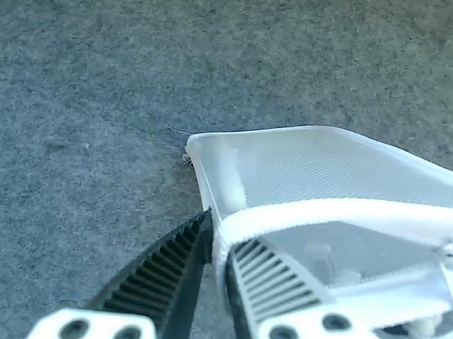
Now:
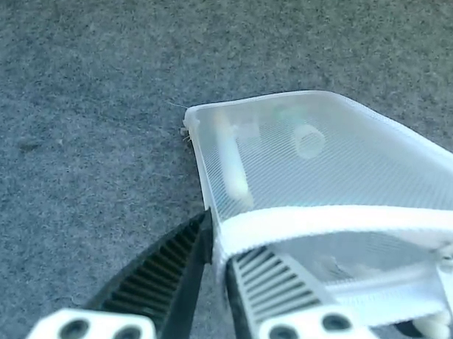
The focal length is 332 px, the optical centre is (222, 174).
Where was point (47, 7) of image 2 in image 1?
[91, 16]
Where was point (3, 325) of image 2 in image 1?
[6, 320]
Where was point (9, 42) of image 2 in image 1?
[49, 44]
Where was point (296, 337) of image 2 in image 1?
on the gripper
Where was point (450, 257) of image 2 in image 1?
moved
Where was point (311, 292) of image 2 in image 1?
on the gripper
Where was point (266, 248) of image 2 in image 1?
moved
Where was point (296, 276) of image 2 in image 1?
on the gripper
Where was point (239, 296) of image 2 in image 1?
on the gripper
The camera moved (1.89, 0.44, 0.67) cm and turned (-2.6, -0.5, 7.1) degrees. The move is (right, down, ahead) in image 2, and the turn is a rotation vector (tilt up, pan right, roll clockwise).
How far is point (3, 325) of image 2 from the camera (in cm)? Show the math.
Same point in image 1: (6, 320)
Lens distortion: small
Without the rotation = (6, 320) rotated by (2.6, 0.5, -7.1) degrees = (33, 326)
Shift in x = 33 - 3 = 30 px
Pixels from centre = 33 - 222 = -189 px
Depth = (focal length × move right - pixels from centre × move ahead) / shift = (332 × 1.89 - (-189) × 0.67) / 30 = (627.48 - (-126.63)) / 30 = 754.11 / 30 = 25.1 cm
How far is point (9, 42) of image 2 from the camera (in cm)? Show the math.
Same point in image 1: (49, 44)
Lens distortion: small
Without the rotation = (49, 44) rotated by (2.6, 0.5, -7.1) degrees = (34, 50)
Shift in x = 34 - 9 = 25 px
Pixels from centre = 34 - 222 = -188 px
Depth = (focal length × move right - pixels from centre × move ahead) / shift = (332 × 1.89 - (-188) × 0.67) / 25 = (627.48 - (-125.96)) / 25 = 753.44 / 25 = 30.1 cm
